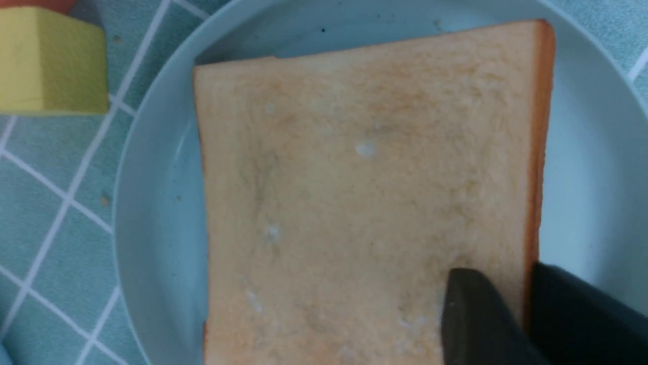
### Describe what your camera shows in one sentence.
A slice of bread lies on a light blue plate on a blue-green surface with a pale grid pattern, with a yellow block at the upper left and dark gripper fingers at the lower right.

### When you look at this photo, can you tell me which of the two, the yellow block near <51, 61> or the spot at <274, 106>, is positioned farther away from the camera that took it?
That would be the yellow block near <51, 61>.

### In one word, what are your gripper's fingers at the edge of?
Bread

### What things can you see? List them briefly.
bread slice, plate, yellow block, part of a red object, tiled-pattern surface, gripper fingers

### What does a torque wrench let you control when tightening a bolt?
How much torque is applied

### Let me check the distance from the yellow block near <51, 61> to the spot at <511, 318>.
roughly 166 mm

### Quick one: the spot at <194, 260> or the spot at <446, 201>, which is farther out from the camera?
The spot at <194, 260> is farther.

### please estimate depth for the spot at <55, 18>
Estimated at 162 mm.

